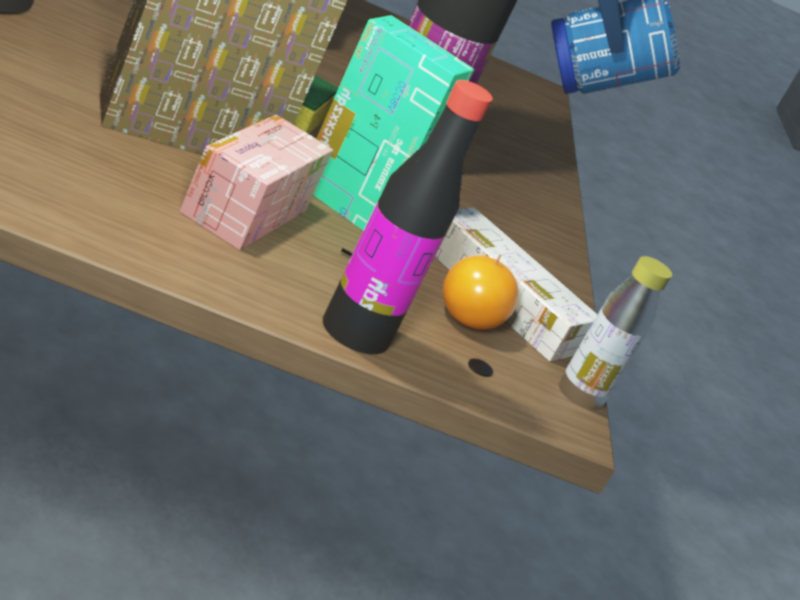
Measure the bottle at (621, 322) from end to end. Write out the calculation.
Real size ≈ 14.2 cm
Endpoints: (575, 403), (658, 261)
Size in the image = √((658 - 575)² + (403 - 261)²) = 164 px
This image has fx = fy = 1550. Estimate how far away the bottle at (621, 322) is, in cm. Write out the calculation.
Depth = focal length · real size / size in the image = 1550 · 14.2 / 164 = 134.2 cm
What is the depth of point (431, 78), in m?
1.352
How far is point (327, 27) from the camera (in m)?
1.369
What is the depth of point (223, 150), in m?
1.288
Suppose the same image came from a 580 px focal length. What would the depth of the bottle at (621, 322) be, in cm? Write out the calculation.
Depth = focal length · real size / size in the image = 580 · 14.2 / 164 = 50.2 cm
